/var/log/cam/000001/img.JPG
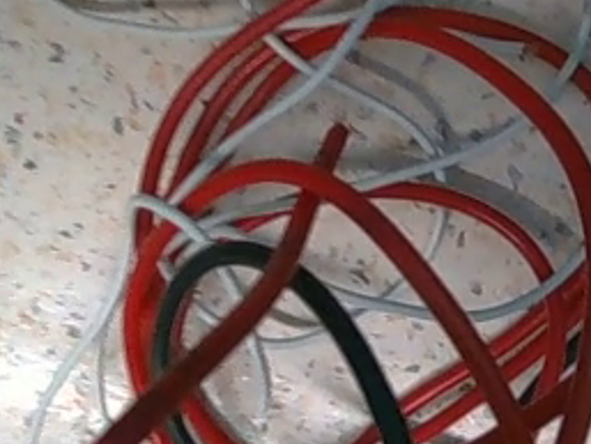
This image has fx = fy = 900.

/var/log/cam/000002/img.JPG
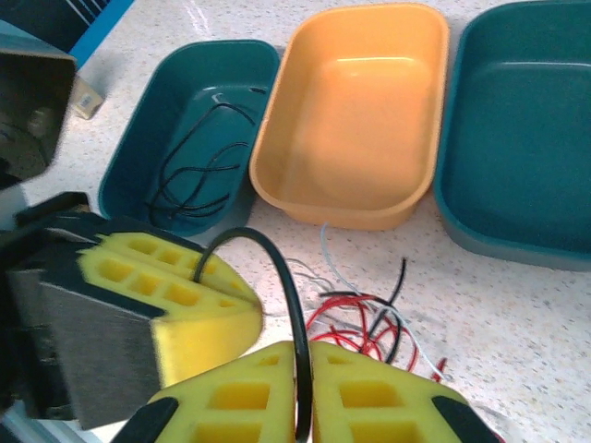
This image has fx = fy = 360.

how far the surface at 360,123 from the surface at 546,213 ~20.0cm
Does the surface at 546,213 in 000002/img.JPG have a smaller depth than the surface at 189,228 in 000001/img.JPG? no
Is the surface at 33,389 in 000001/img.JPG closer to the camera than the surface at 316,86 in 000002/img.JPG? yes
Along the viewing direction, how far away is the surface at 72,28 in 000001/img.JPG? ~17.0cm
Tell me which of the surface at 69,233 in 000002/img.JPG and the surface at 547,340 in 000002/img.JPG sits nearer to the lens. the surface at 69,233 in 000002/img.JPG
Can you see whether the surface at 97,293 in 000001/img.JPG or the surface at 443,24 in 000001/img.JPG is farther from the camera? the surface at 97,293 in 000001/img.JPG
